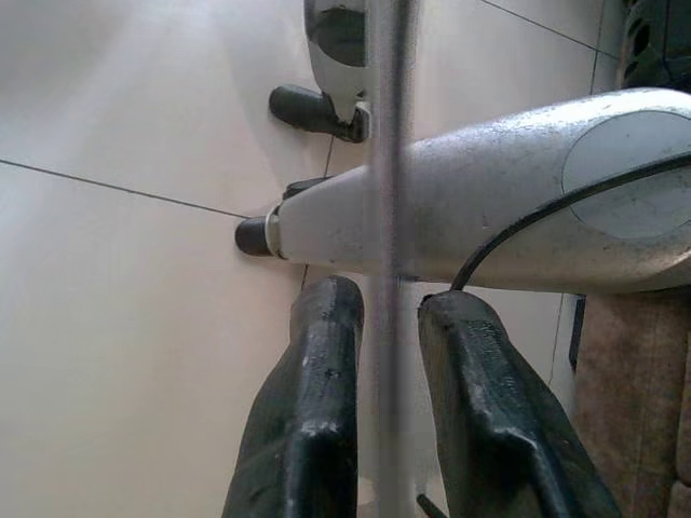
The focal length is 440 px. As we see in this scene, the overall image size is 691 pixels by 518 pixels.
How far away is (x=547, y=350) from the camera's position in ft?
2.848

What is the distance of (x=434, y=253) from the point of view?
19.6 cm

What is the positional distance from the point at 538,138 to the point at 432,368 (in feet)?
0.456

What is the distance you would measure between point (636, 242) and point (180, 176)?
27.75 inches

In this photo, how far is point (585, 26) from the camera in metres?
1.021

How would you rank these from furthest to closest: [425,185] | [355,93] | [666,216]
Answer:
[355,93], [425,185], [666,216]

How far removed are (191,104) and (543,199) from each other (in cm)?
70.4

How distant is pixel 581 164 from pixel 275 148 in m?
0.661

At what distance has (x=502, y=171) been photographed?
7.37 inches

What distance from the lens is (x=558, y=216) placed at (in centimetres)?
17.4

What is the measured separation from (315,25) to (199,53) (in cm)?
37.4

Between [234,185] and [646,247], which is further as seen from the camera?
[234,185]

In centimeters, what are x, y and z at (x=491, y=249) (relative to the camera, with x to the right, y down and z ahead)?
(6.1, -0.5, 18.5)

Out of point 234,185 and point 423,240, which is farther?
point 234,185

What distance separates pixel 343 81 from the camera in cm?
55.5

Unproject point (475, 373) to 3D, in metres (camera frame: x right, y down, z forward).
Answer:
(0.019, 0.017, 0.066)

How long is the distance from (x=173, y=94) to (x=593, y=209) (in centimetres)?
73.5

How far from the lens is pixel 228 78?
75.3 cm

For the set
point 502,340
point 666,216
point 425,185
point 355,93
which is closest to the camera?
point 502,340

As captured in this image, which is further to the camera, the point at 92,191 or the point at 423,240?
the point at 92,191

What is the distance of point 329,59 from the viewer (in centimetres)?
50.1

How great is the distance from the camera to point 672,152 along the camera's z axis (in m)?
0.157

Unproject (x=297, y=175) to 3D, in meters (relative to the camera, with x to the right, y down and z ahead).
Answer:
(-0.092, -0.155, 0.781)
